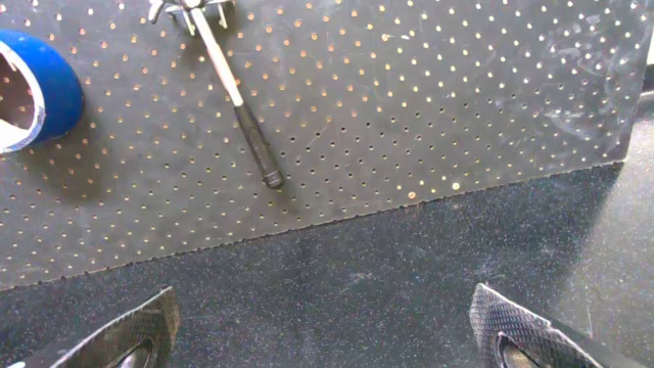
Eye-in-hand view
To line the gripper up with the hammer at (230, 83), it needs to move 0.088 m to the left.
Ignoring sideways offset, the hammer at (230, 83) is ahead of the fingertips along the gripper's axis by 0.226 m.
